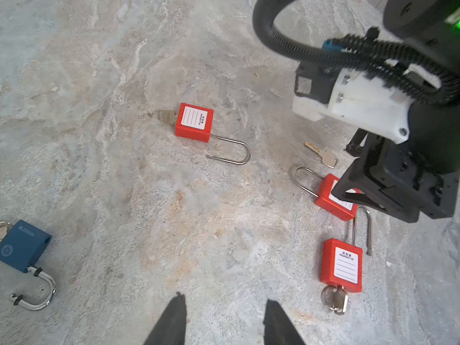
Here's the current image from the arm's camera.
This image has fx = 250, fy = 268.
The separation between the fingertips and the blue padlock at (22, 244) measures 0.254 metres.
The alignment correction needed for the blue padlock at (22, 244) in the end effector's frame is 0.196 metres left and 0.093 metres down.
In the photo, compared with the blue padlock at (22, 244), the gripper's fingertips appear lower.
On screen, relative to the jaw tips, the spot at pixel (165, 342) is lower.
